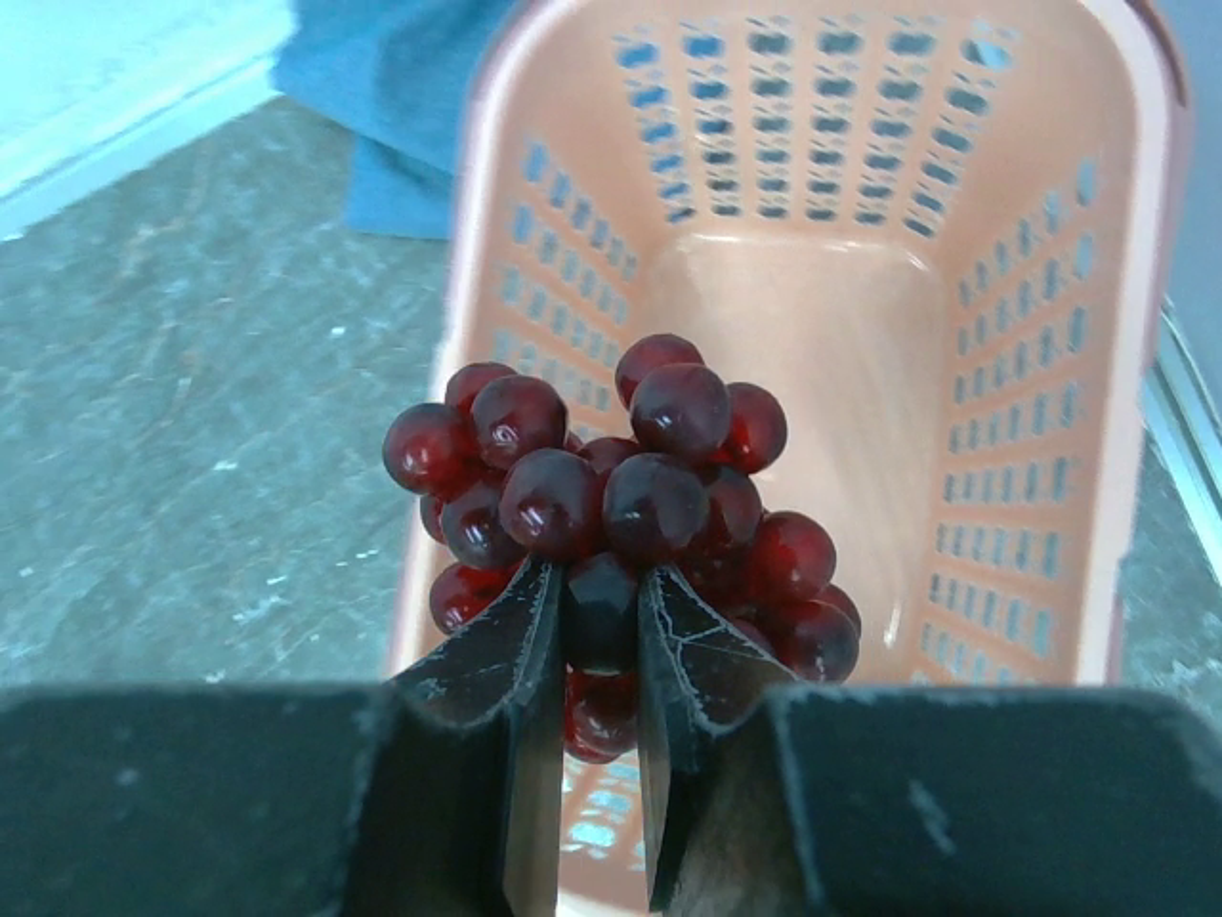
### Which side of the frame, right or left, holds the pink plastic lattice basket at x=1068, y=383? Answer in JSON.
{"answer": "right"}

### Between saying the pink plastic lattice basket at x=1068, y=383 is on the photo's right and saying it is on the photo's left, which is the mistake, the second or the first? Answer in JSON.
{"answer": "the second"}

